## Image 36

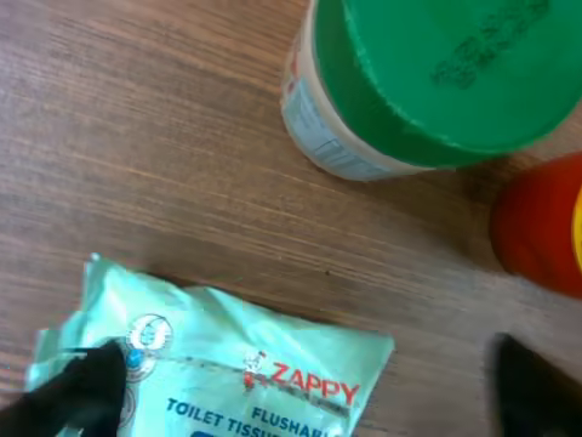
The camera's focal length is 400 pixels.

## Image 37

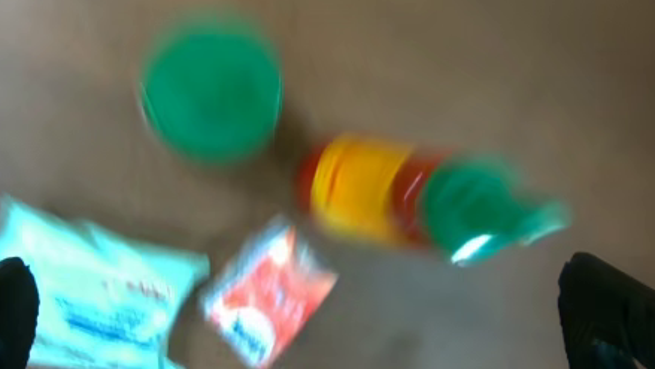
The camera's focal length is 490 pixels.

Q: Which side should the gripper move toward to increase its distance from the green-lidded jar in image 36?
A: left
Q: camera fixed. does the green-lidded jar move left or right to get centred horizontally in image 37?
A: right
